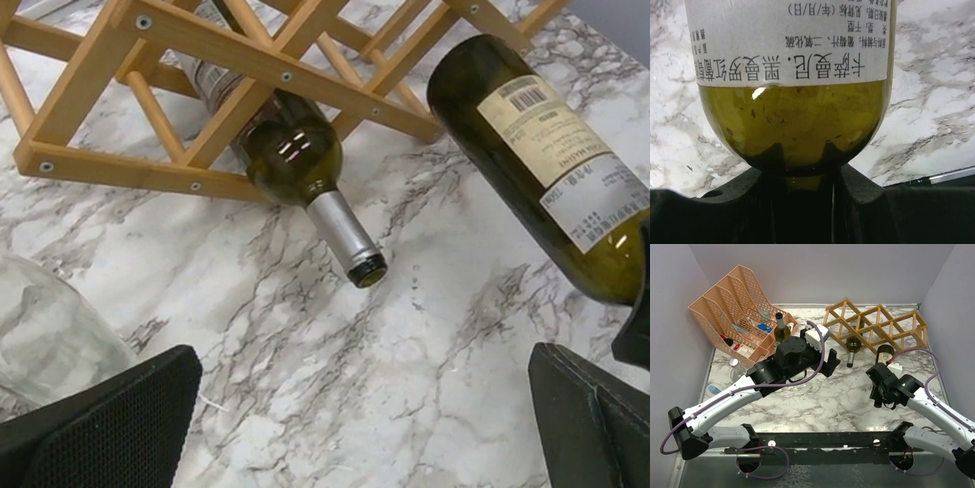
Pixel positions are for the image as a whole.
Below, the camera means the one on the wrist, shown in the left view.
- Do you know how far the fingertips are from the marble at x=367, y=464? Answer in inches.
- 12.0 in
